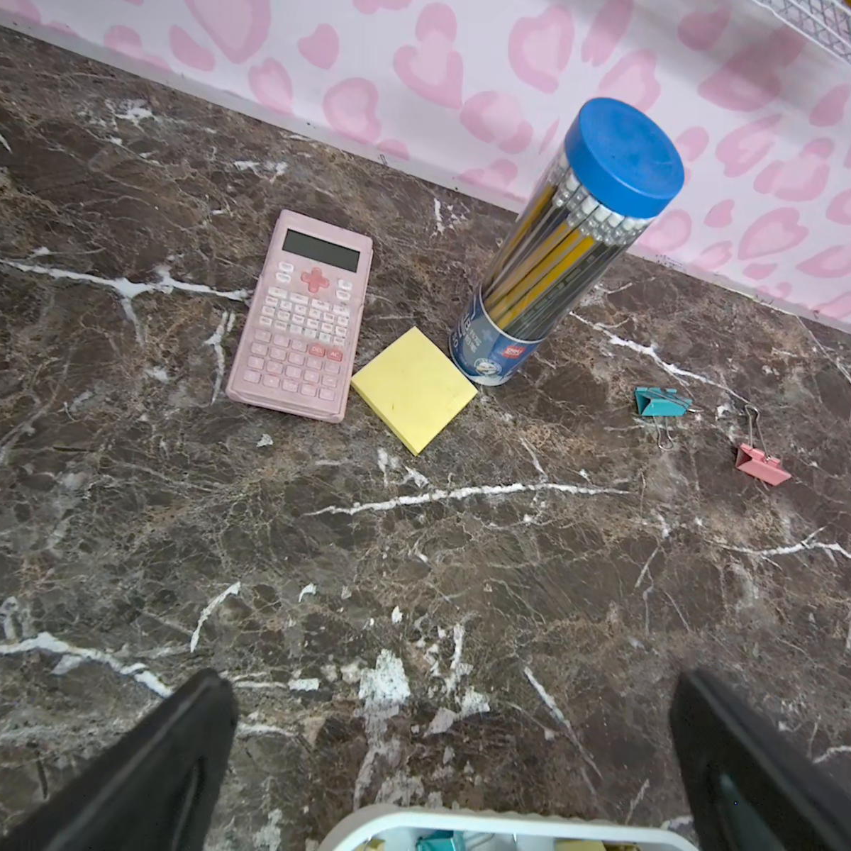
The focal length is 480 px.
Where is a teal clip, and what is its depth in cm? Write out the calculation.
Location: (661, 402)
Edges: (635, 401), (691, 401)
Span in the image = 691 − 635 = 56 px
Real span ≈ 5.4 cm
Distance = focal length × real span / span in the image = 480 × 5.4 / 56 = 46.3 cm
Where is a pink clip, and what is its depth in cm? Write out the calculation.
Location: (761, 464)
Edges: (736, 453), (789, 479)
Span in the image = √((789 − 736)² + (479 − 453)²) = 59 px
Real span ≈ 6.1 cm
Distance = focal length × real span / span in the image = 480 × 6.1 / 59 = 49.6 cm
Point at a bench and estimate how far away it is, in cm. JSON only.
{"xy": [303, 588], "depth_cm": 31.2}
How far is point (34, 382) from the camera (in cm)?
30.2
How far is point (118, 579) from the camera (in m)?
0.280
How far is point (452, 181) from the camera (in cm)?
50.3
